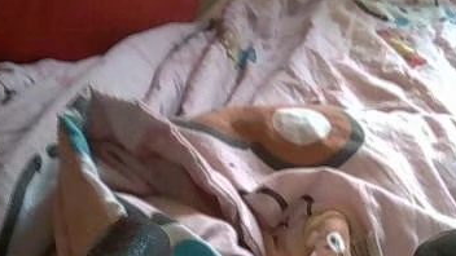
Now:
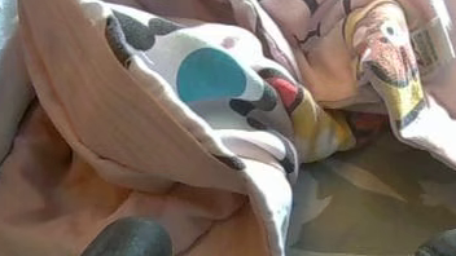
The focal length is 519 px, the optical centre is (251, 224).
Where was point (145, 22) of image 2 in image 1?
[149, 214]
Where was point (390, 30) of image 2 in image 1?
[333, 239]
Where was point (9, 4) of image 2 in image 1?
[49, 169]
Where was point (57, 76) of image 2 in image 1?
[76, 245]
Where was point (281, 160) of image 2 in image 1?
out of view
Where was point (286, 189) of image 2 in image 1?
out of view
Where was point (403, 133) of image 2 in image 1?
out of view
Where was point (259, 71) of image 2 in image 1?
out of view
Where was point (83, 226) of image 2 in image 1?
out of view
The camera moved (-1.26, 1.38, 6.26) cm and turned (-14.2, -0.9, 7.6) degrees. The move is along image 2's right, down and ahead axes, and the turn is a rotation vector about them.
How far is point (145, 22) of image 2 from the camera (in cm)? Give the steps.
Match in image 1: (149, 214)
Lens distortion: small
Without the rotation = (149, 214) rotated by (14.2, 0.9, -7.6) degrees = (145, 96)
Parallax in y = 96 − 22 = 74 px
Pixels from centre = 96 − 224 = -128 px
Depth = (focal length × move down − pixels from centre × move ahead) / parallax = (519 × 1.38 − (-128) × 6.26) / 74 = (716.22 − (-801.28)) / 74 = 1517.5 / 74 = 20.5 cm
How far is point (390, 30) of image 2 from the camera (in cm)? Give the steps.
Match in image 1: (333, 239)
Lens distortion: small
Without the rotation = (333, 239) rotated by (14.2, 0.9, -7.6) degrees = (336, 97)
Parallax in y = 97 − 30 = 67 px
Pixels from centre = 97 − 224 = -127 px
Depth = (focal length × move down − pixels from centre × move ahead) / parallax = (519 × 1.38 − (-127) × 6.26) / 67 = (716.22 − (-795.02)) / 67 = 1511.24 / 67 = 22.6 cm
